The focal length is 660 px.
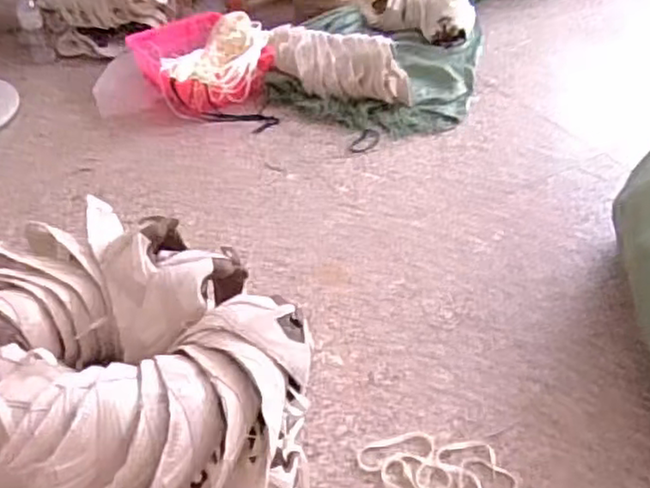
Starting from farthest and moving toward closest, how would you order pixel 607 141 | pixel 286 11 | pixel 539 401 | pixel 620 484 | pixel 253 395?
pixel 286 11 → pixel 607 141 → pixel 539 401 → pixel 620 484 → pixel 253 395

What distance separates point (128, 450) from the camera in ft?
2.051

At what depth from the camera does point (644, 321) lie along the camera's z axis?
3.222 feet

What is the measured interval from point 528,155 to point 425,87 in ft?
1.250

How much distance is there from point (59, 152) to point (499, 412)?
1138 millimetres

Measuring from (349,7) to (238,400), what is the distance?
1.665 meters

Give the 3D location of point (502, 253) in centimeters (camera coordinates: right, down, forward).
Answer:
(34.8, 1.8, 129.8)

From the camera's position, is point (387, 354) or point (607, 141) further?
point (607, 141)

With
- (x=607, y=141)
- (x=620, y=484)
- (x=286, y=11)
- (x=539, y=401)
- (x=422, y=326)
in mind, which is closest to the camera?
(x=620, y=484)

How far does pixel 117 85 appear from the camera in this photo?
1772mm

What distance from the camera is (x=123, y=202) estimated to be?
1.435m

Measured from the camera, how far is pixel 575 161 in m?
1.532

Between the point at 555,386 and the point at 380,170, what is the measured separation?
65.1 centimetres

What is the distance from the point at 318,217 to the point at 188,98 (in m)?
0.517

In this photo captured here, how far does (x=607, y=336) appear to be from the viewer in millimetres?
1135

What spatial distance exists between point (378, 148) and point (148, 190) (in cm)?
54.1

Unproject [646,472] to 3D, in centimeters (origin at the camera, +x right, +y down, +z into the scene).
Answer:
(45.9, 32.7, 94.9)

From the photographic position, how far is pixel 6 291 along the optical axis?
29.15 inches

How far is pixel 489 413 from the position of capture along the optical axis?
40.42 inches

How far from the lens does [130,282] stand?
2.448 ft

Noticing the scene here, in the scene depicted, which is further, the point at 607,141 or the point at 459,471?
the point at 607,141

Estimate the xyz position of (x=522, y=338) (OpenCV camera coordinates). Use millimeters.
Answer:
(339, 163, 1140)

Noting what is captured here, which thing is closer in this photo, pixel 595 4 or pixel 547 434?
pixel 547 434
